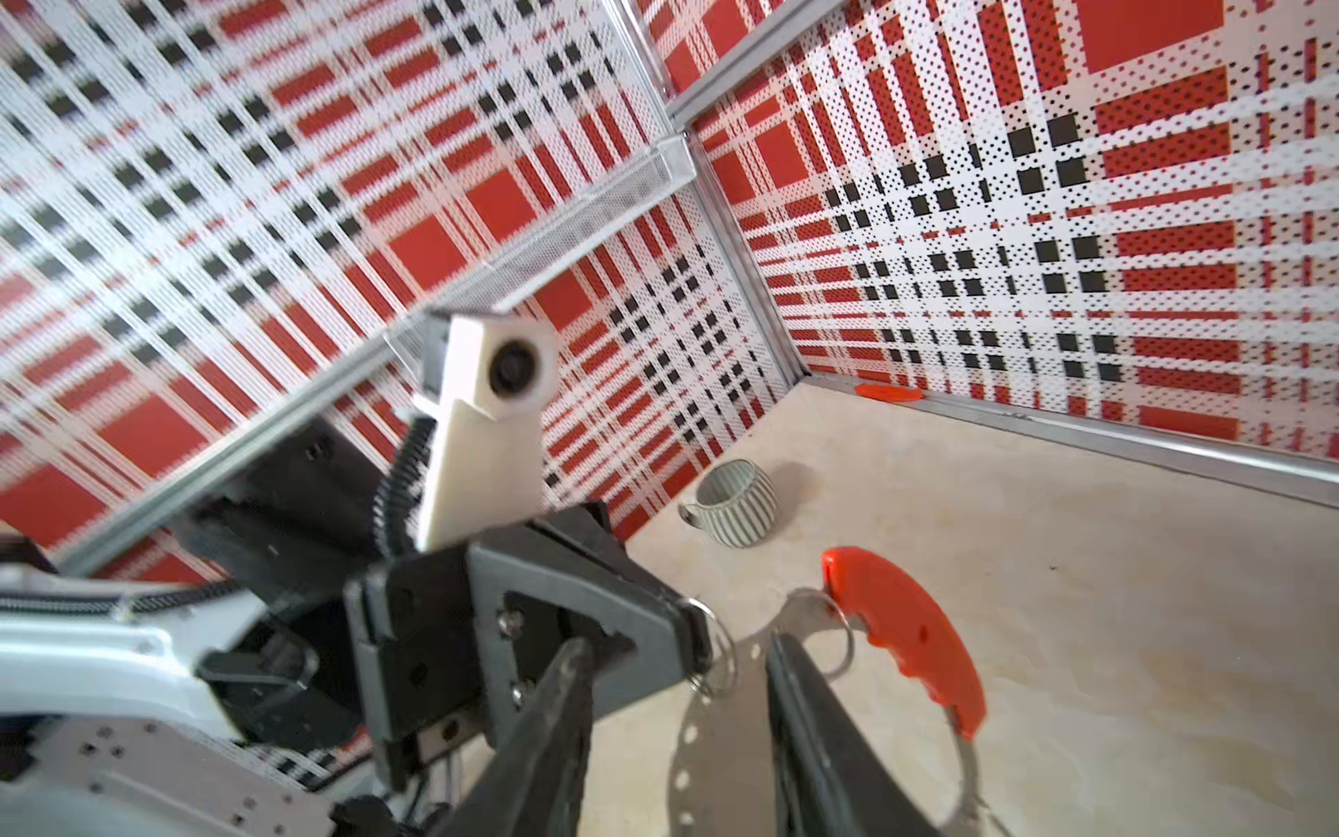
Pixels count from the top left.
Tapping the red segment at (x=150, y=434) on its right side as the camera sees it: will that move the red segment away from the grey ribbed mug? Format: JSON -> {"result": "yes"}
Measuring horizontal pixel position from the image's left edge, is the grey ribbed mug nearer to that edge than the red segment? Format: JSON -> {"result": "no"}
